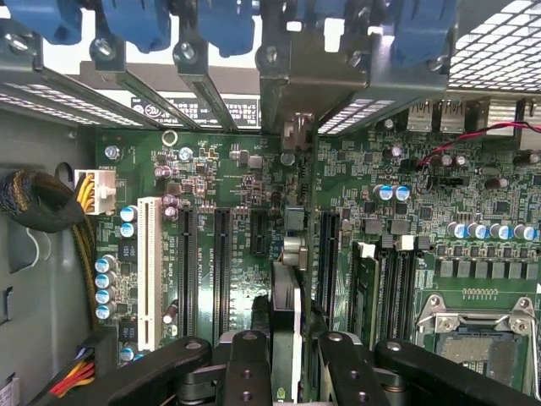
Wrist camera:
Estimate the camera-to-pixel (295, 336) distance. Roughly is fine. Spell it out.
thirteen centimetres

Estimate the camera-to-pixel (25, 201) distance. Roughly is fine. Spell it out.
thirteen centimetres

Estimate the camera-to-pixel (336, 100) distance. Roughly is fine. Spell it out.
ten centimetres

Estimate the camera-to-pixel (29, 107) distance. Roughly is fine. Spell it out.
thirteen centimetres

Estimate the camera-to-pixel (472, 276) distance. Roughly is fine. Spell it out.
twenty centimetres

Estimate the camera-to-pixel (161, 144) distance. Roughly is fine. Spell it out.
nineteen centimetres

